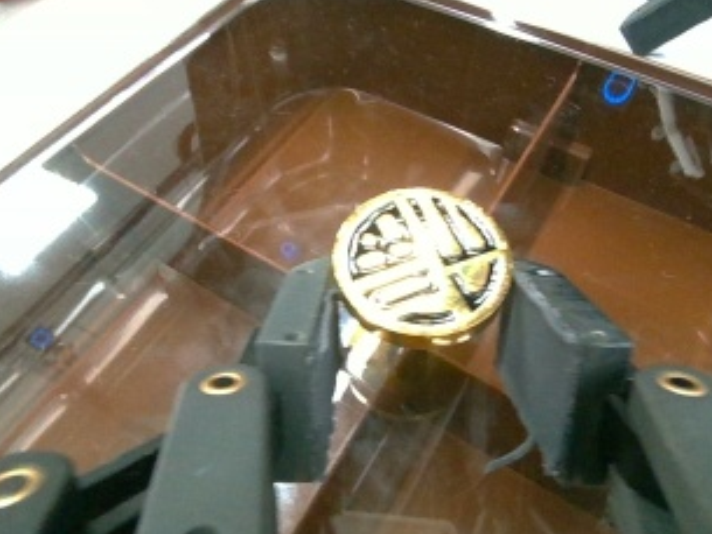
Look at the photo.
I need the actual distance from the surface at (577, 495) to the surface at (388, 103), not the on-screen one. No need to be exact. Around 19 cm.
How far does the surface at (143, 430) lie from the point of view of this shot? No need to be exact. Around 17 cm.
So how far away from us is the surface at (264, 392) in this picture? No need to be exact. Around 7 cm.
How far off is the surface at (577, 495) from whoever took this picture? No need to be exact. Around 15 cm.
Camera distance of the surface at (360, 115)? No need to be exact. Around 25 cm.
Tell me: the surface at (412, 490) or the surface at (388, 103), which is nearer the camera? The surface at (412, 490).
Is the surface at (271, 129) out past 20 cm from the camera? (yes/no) Yes.
